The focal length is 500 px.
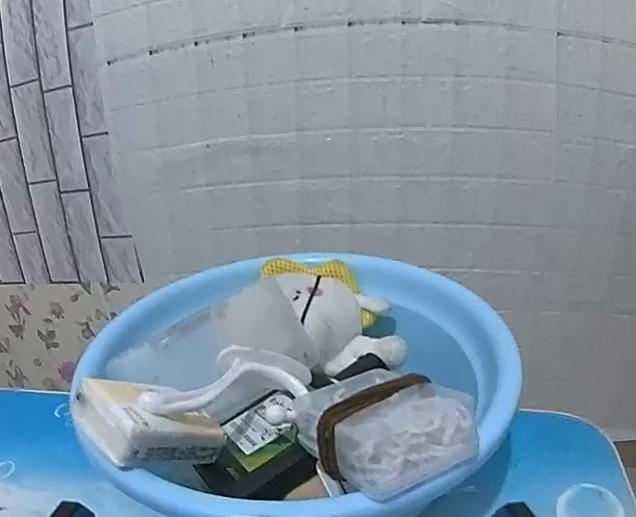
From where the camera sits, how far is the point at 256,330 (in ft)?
0.92

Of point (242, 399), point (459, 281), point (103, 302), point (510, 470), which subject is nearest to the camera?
point (242, 399)

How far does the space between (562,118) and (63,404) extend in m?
0.74

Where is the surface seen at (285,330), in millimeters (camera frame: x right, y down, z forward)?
(-19, 41, 281)

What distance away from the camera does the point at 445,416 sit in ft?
0.59

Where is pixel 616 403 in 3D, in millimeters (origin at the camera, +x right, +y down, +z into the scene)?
(615, 261, 844)

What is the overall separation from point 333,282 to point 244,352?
10.6cm

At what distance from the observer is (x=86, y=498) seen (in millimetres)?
280

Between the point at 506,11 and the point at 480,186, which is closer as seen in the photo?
the point at 506,11

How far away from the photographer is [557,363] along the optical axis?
83.1 centimetres

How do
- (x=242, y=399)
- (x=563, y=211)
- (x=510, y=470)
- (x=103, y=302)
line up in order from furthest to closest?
(x=103, y=302) > (x=563, y=211) > (x=510, y=470) > (x=242, y=399)

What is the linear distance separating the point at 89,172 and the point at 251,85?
1.061 ft

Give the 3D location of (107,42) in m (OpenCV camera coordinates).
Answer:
(-0.326, -0.366, 0.694)

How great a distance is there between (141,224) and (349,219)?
1.167 ft

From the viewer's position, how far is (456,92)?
0.68m

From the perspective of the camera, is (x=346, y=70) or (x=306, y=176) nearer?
(x=346, y=70)

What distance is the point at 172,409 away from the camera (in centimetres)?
20.0

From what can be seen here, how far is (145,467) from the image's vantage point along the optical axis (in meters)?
0.19

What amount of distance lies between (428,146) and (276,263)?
0.43 meters

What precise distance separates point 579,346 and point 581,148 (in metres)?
0.36

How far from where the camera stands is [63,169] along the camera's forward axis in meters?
0.80

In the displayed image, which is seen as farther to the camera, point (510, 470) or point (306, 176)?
point (306, 176)

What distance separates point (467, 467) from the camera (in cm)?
18.0
